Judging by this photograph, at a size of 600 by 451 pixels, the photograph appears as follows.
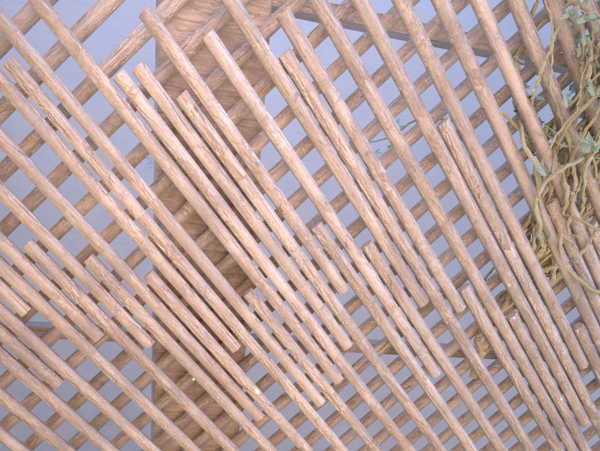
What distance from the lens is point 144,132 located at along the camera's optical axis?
1.47 m

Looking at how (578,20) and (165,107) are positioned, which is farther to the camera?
(578,20)

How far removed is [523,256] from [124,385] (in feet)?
3.78

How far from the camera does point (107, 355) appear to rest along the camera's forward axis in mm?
2986

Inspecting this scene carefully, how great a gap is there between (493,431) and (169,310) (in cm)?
106

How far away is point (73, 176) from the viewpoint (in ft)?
9.62

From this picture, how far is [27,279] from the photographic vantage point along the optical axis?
2.91 metres

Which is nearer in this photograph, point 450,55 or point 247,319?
point 247,319

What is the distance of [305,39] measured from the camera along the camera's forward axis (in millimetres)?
1560

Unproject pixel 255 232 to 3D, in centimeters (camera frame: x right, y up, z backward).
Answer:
(-11, -2, -156)

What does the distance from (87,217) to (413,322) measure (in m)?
1.83

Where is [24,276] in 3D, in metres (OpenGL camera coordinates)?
(-1.30, -0.22, -2.91)

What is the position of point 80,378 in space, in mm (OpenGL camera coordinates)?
(-551, -358, -1458)

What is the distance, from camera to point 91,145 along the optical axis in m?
1.50

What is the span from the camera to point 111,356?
9.80 feet

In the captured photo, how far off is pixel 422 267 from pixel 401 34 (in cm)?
55

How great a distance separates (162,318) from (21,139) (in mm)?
1731

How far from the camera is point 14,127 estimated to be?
2889mm

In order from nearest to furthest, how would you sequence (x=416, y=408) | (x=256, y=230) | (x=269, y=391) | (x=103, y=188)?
1. (x=103, y=188)
2. (x=256, y=230)
3. (x=416, y=408)
4. (x=269, y=391)

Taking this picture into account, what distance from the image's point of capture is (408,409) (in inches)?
67.2

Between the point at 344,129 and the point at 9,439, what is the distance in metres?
1.12

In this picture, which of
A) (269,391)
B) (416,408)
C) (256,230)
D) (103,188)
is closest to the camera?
(103,188)
